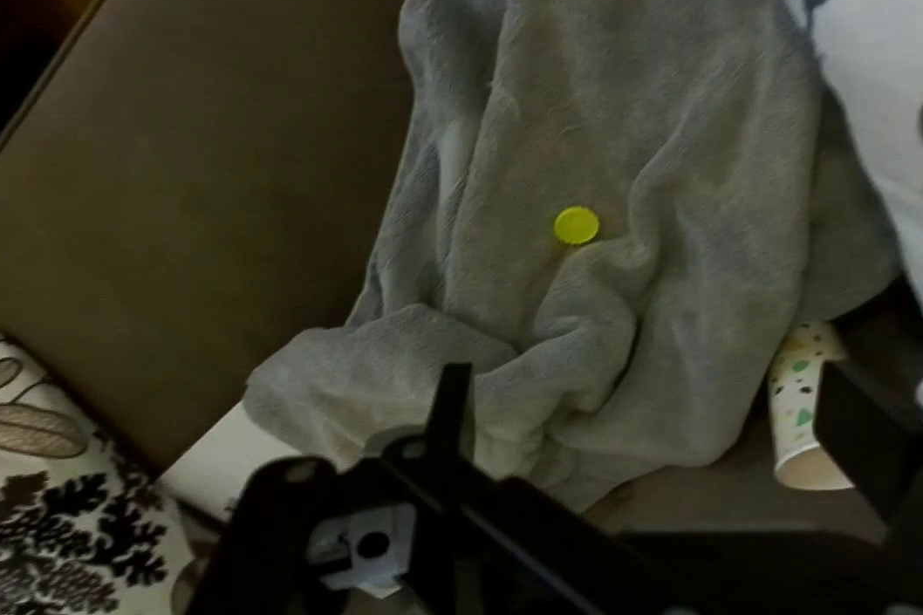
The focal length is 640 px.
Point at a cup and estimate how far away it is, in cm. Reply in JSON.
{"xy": [793, 396], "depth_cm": 46.1}
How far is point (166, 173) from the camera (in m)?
0.500
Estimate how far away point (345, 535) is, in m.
0.112
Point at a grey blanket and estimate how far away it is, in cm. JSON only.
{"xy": [708, 248], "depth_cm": 44.4}
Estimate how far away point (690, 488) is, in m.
0.567
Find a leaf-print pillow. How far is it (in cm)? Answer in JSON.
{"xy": [45, 501], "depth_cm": 57.1}
